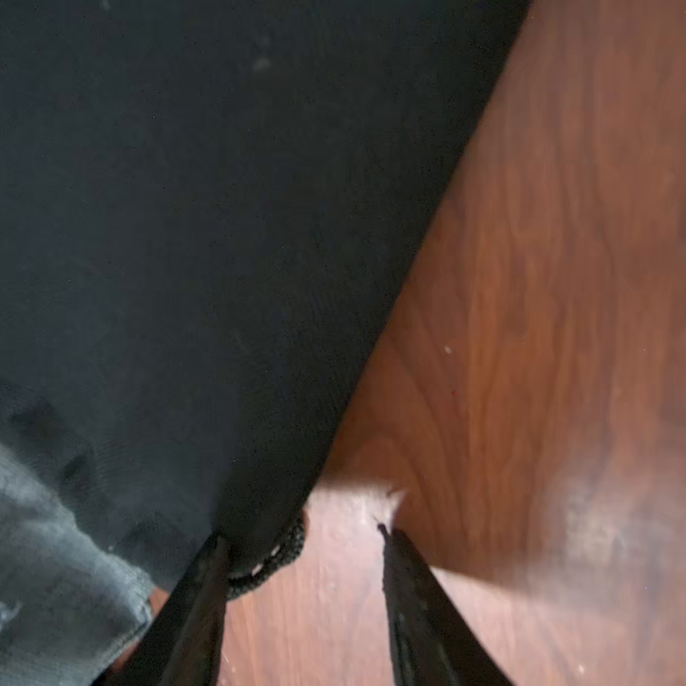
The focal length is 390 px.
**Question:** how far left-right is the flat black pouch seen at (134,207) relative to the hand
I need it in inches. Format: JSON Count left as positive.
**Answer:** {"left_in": 1.7}

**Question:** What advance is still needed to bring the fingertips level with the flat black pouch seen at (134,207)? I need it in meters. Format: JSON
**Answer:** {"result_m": 0.032}

